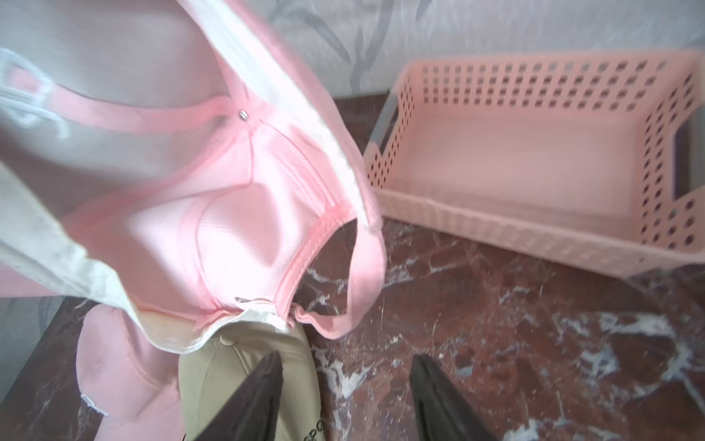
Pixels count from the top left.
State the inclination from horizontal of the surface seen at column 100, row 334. 15 degrees
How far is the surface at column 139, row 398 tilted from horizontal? 64 degrees
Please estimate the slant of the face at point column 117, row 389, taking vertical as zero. 50 degrees
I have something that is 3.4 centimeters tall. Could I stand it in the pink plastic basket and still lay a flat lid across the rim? yes
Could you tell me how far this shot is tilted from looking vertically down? 32 degrees
